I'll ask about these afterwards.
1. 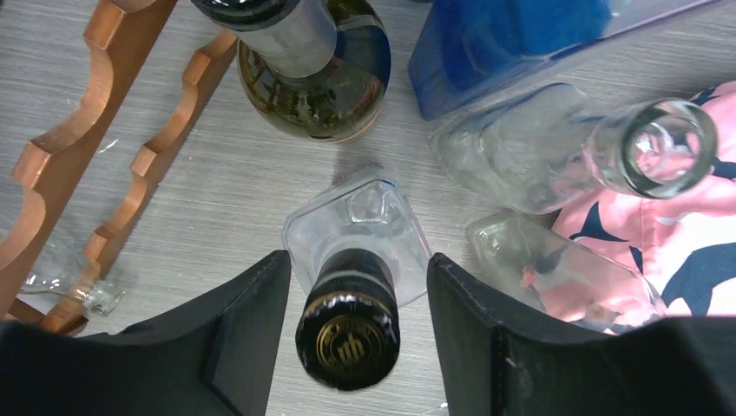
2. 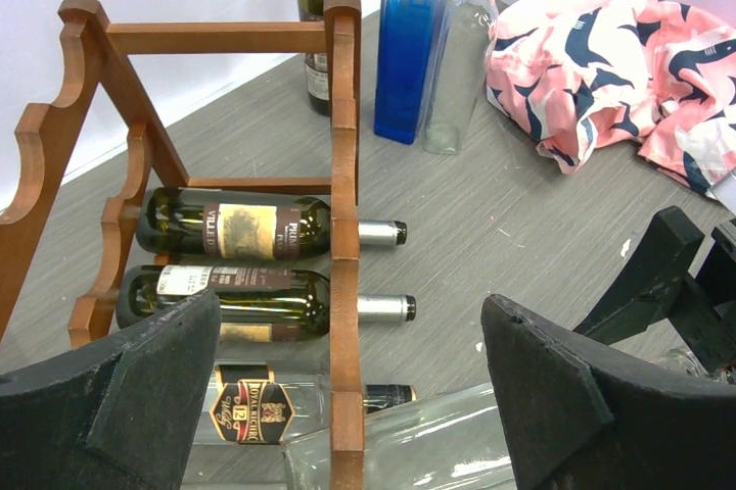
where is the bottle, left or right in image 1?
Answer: right
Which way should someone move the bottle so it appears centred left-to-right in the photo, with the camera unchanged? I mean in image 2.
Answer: right
